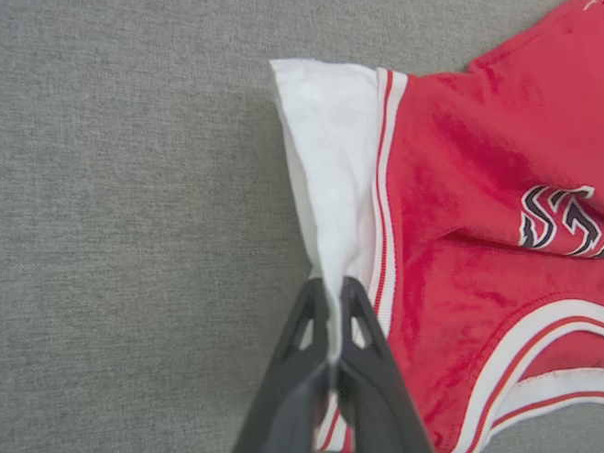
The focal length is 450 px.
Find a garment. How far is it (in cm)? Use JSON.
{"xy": [522, 186], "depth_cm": 22.4}
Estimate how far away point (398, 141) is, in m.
0.198
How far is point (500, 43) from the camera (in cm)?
26.6
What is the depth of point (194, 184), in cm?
17.9
